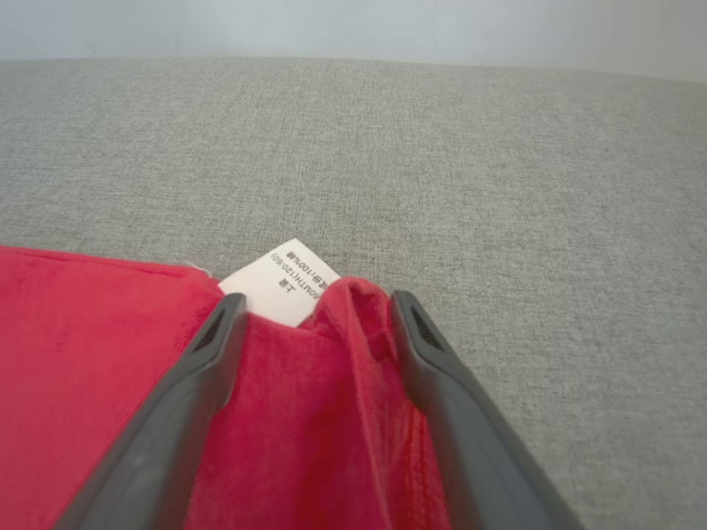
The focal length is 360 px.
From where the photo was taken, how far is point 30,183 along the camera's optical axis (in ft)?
0.50

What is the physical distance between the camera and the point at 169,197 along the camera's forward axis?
147 millimetres

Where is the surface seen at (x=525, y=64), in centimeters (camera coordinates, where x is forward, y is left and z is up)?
(39.3, -17.6, 20.5)

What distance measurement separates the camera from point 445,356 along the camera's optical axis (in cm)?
8.4

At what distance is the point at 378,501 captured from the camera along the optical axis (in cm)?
8.3

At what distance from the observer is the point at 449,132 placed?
0.597 feet

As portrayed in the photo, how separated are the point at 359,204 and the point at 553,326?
0.267 ft

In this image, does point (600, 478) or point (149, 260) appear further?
point (149, 260)

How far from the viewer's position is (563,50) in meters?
0.38

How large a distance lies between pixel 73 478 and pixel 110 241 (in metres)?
0.08

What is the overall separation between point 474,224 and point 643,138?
0.385 ft

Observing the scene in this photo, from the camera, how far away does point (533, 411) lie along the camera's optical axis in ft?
0.33

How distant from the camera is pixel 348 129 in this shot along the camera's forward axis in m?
0.18

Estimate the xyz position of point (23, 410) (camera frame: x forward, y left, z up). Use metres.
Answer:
(0.093, 0.095, -0.042)

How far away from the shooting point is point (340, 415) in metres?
0.10

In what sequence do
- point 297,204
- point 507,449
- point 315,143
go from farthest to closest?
point 315,143 → point 297,204 → point 507,449

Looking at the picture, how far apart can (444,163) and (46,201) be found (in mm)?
172

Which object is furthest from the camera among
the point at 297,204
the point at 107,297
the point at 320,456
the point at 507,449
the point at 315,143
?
the point at 315,143

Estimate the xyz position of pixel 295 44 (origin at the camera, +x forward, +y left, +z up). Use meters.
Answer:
(0.386, 0.060, 0.228)

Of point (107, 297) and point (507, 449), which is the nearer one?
point (507, 449)

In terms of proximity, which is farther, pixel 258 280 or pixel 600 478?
pixel 258 280

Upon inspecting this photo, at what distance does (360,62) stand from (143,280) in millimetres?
193

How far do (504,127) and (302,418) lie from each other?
16.7 cm
